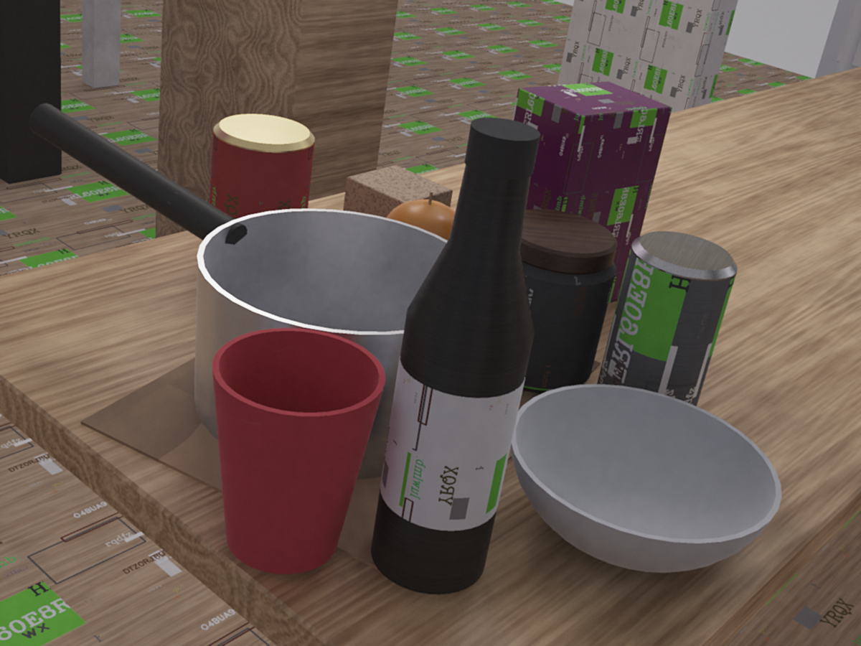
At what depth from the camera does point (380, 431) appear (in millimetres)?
609

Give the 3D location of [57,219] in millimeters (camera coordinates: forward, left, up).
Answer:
(2464, 839, 233)

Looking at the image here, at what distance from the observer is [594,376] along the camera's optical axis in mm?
773

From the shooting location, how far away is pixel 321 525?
1.742 ft

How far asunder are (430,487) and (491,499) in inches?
1.37

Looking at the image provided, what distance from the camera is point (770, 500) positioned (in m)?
0.587

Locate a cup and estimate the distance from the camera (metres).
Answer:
(290,452), 0.497 metres

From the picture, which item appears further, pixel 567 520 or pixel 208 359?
pixel 208 359

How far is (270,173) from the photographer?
2.573 feet

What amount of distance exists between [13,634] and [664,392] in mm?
1008

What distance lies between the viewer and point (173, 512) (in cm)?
57.5

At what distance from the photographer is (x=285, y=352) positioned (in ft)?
1.827

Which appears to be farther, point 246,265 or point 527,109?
point 527,109

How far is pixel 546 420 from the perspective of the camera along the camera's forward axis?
64.4 centimetres

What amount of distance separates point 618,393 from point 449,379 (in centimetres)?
20.4

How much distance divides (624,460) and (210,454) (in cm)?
24.5

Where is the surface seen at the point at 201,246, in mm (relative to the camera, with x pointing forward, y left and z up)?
(640, 134, 45)

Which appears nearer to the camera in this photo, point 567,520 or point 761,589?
point 567,520

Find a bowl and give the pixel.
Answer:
(642, 476)
